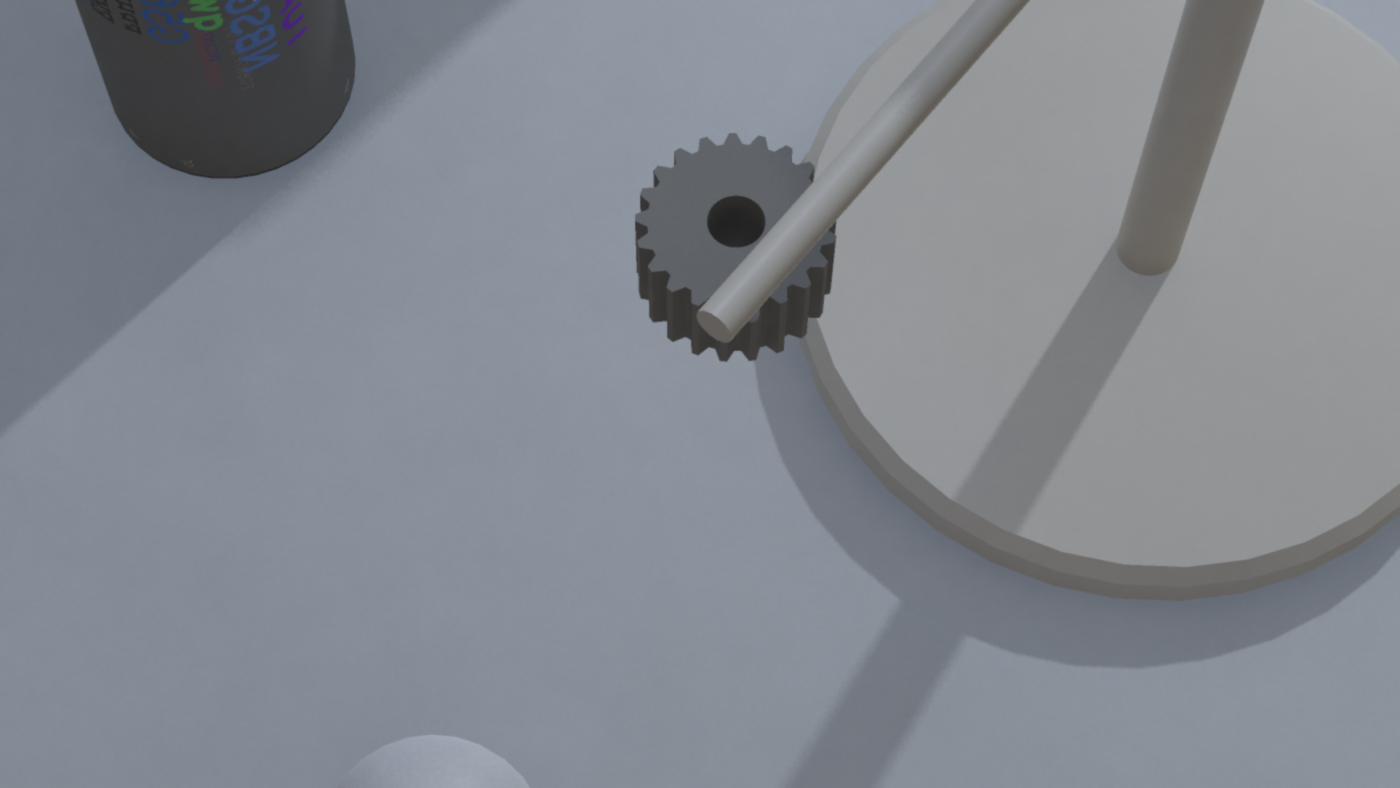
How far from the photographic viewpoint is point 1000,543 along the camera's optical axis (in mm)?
578

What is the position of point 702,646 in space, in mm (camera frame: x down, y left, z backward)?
(50, -1, -581)

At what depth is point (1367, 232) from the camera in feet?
1.983

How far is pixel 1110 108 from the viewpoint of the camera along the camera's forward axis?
0.616 metres

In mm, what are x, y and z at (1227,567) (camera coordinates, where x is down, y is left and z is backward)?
(34, -103, -575)

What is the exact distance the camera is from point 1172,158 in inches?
21.90

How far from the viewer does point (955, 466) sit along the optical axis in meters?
0.583

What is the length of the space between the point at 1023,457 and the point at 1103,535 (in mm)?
22

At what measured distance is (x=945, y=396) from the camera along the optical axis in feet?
1.932

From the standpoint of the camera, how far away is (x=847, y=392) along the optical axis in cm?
58.9

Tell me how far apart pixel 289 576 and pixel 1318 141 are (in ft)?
0.759

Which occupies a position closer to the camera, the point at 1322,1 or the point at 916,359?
the point at 916,359

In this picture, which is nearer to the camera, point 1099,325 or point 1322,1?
point 1099,325

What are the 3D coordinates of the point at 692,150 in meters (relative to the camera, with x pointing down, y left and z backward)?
(-0.052, 0.002, -0.628)

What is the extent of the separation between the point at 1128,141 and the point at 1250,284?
0.040m

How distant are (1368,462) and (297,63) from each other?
22.9 centimetres

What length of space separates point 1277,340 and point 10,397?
259 mm

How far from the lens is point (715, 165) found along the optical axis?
1.249ft

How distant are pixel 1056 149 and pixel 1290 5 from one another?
0.063m

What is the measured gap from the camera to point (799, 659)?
0.580m
